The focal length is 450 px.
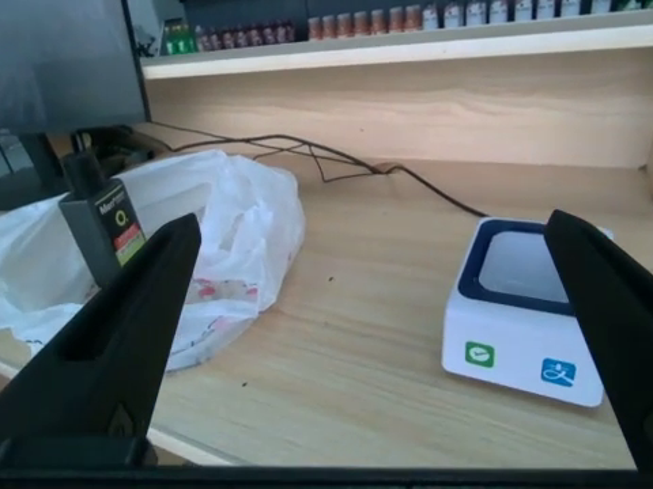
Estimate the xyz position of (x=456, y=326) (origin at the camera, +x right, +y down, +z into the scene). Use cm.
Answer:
(8.6, 5.5, 28.8)

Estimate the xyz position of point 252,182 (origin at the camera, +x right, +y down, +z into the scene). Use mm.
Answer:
(-76, -64, 462)

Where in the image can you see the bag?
[210, 258]

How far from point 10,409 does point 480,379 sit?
0.283m

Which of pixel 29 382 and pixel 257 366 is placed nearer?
pixel 29 382

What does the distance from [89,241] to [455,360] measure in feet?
1.236

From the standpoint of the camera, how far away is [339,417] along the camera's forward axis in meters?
0.307

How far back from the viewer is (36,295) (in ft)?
1.479

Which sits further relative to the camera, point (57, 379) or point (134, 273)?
point (134, 273)

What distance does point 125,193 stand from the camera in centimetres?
49.3

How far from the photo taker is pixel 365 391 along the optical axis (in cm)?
32.1

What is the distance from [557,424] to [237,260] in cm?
28.7

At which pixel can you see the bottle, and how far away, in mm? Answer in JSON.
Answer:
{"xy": [101, 226], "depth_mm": 454}

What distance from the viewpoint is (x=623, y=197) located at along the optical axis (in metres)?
0.469

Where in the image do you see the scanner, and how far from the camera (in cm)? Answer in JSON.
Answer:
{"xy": [529, 321], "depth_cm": 26.1}

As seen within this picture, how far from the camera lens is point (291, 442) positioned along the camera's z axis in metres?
0.297

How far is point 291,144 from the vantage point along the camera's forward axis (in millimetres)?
750

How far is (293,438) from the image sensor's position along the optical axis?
0.300 meters

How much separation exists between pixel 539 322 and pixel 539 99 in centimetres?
40.4
